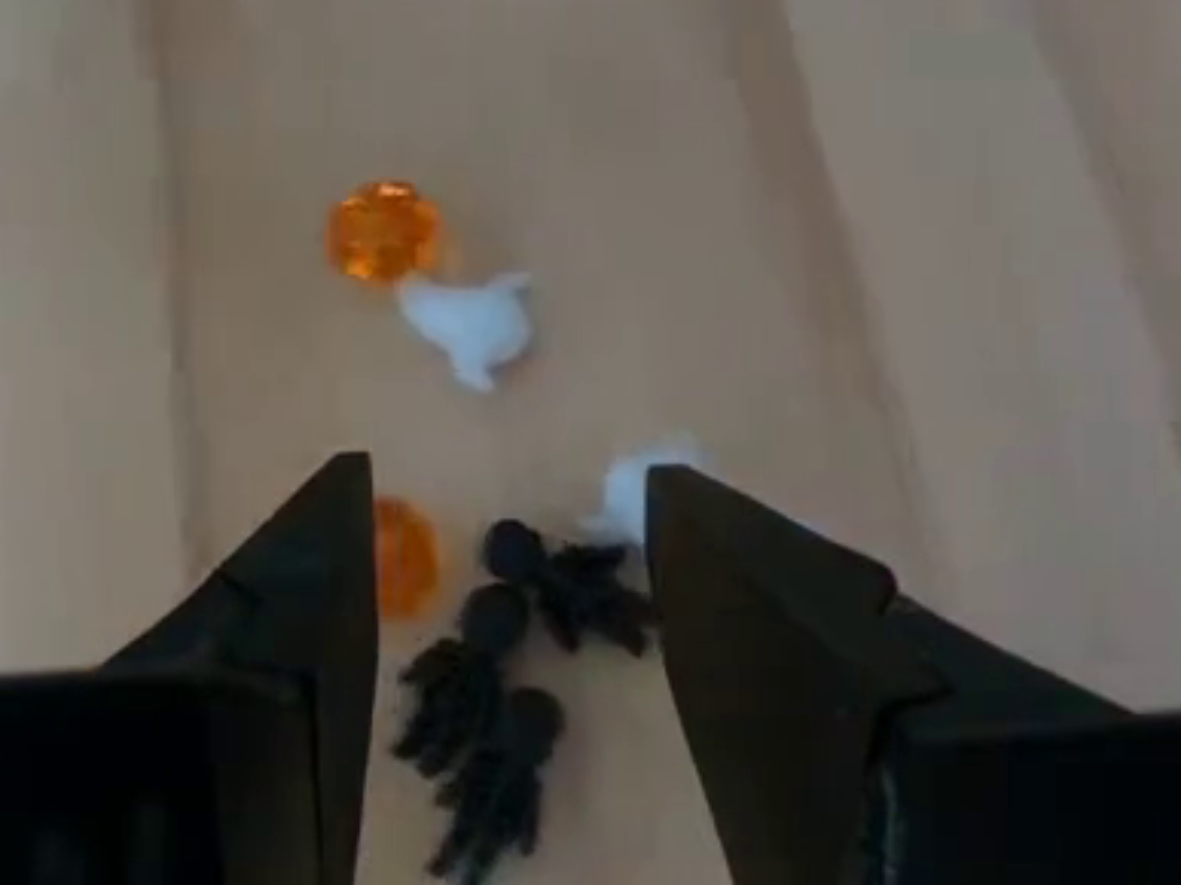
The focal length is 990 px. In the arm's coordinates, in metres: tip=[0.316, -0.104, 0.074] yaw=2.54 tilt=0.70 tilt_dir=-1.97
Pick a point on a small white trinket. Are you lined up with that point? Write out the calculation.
Small white trinket: at (465, 318)
Where the gripper would land if lowered vertically: (601, 578)
Gap right in the picture ≈ -0.023 m
Gap up in the picture ≈ 0.048 m
Picture right, in the arm's axes = (cos(yaw), sin(yaw)) = (cos(2.54), sin(2.54)) = (-0.824, 0.566)
Picture up, in the arm's axes = (-sin(yaw), cos(yaw)) = (-0.566, -0.824)
Move = gap right * picture right + gap up * picture up = -0.023 * (-0.824, 0.566) + 0.048 * (-0.566, -0.824) = (-0.008, -0.053) m
Goal = tip + move = (0.316, -0.104) + (-0.008, -0.053) = (0.308, -0.157) m
Length of the move = sqrt((-0.008)^2 + (-0.053)^2) = 0.054 m
Lined up (within 0.02 m)? 0.054 >= 0.02, so no
